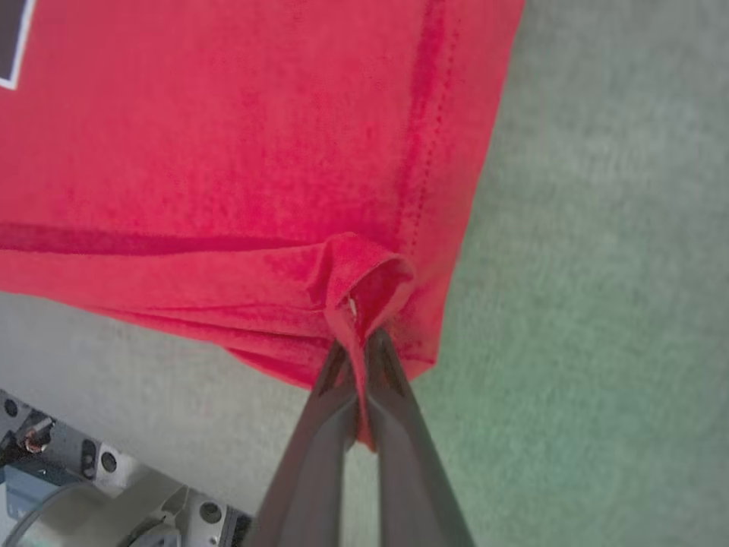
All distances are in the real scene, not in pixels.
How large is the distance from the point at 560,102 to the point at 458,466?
0.10 meters

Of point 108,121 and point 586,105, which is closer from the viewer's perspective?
point 586,105

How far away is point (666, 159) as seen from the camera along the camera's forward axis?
0.276 feet

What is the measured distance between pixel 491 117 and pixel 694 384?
8.3cm

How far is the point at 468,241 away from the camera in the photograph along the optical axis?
9.5 cm

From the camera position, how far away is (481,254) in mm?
96

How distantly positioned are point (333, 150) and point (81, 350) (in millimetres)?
126

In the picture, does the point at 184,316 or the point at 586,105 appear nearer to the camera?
the point at 586,105

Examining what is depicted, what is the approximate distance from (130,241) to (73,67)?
0.06 meters

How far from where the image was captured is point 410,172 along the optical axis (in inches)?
3.66

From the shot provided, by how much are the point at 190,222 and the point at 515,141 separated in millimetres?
91

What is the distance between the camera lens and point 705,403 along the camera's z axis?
3.64 inches

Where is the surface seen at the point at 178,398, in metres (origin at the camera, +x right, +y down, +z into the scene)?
(-0.069, 0.046, 0.138)

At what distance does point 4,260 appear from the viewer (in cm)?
12.8

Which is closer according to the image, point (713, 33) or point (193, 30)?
point (713, 33)

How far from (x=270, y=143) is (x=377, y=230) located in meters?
0.04

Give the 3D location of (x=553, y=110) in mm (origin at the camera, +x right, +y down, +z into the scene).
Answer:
(44, -38, 87)

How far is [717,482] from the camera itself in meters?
0.10

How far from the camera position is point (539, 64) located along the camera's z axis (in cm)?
8.6

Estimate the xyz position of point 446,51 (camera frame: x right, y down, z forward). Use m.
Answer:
(0.019, -0.051, 0.086)

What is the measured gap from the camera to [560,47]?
8.4 centimetres
